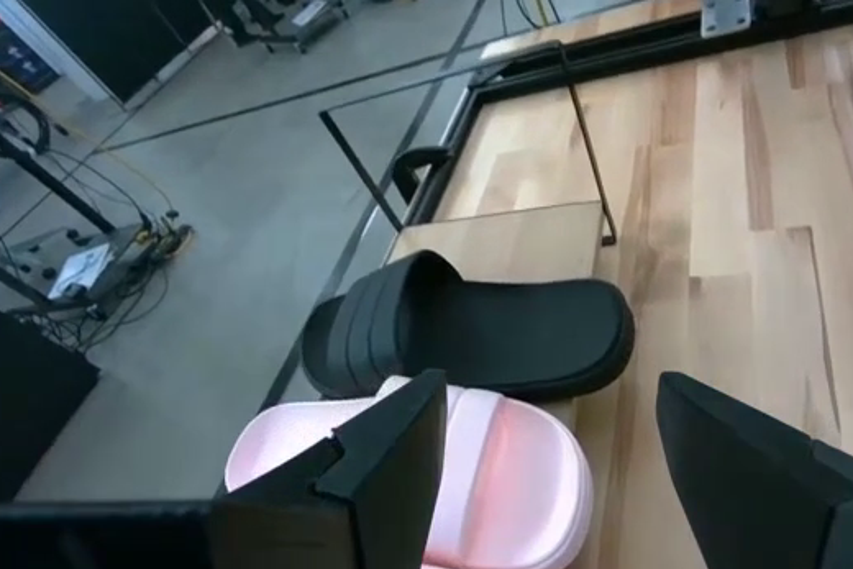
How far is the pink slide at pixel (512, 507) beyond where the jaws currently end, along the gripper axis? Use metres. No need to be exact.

0.13

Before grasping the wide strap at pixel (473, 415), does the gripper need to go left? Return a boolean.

true

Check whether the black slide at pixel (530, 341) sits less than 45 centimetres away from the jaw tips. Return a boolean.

true

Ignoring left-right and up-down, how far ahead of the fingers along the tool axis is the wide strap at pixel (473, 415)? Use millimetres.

162

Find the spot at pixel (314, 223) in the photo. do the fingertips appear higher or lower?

lower

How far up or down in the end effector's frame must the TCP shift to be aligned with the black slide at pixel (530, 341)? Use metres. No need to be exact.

down by 0.08

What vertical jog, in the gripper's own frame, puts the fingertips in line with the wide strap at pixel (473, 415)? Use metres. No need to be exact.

down by 0.11

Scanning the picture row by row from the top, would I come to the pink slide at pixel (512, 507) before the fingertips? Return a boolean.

false

